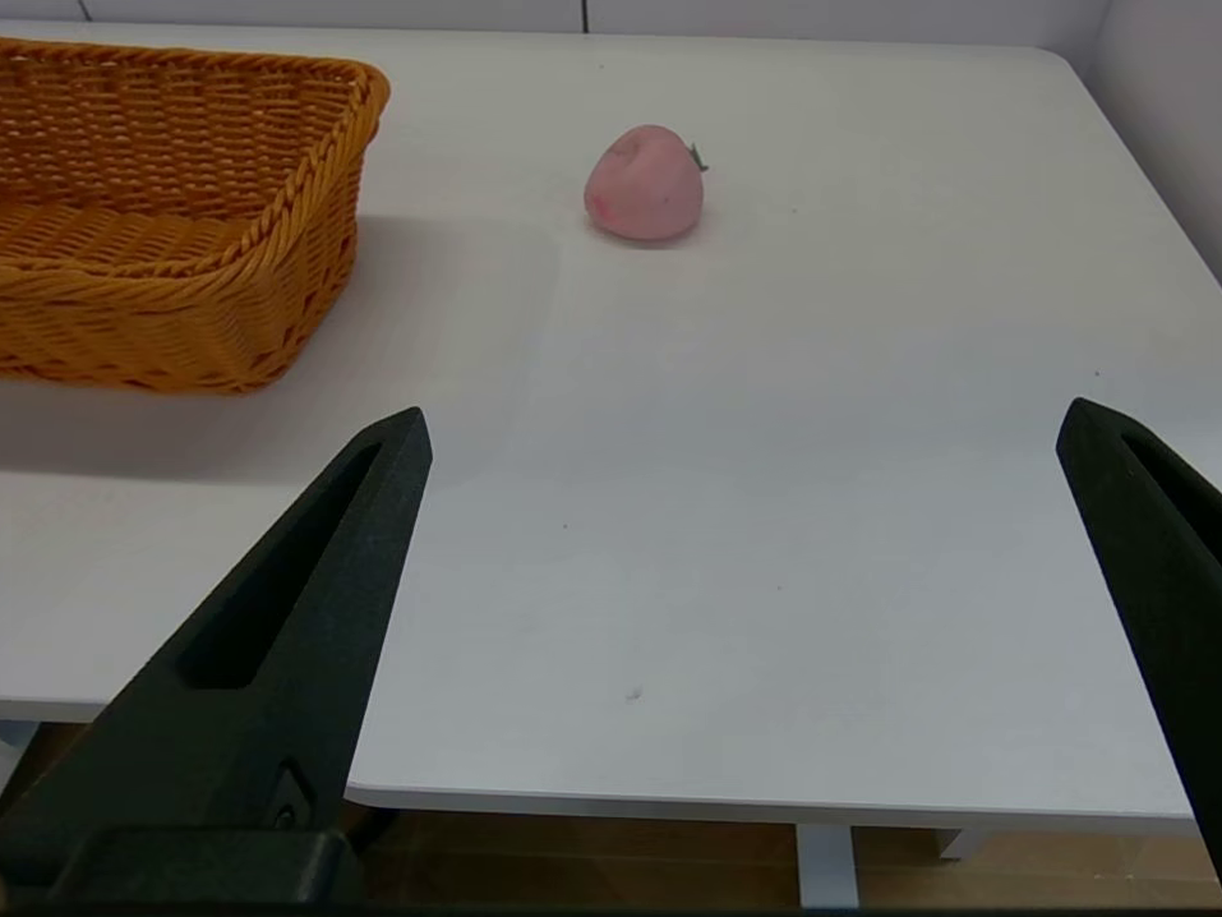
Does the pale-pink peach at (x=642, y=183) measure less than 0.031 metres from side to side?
no
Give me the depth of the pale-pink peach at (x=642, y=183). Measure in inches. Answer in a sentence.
The camera sees the pale-pink peach at (x=642, y=183) at a depth of 15.6 inches.
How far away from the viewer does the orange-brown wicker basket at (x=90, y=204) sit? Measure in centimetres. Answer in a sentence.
Seen from the camera, the orange-brown wicker basket at (x=90, y=204) lies at a depth of 43.0 centimetres.
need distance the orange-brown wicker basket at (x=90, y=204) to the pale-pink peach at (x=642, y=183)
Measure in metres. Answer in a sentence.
Taking depth into account, the orange-brown wicker basket at (x=90, y=204) and the pale-pink peach at (x=642, y=183) are 0.299 metres apart.
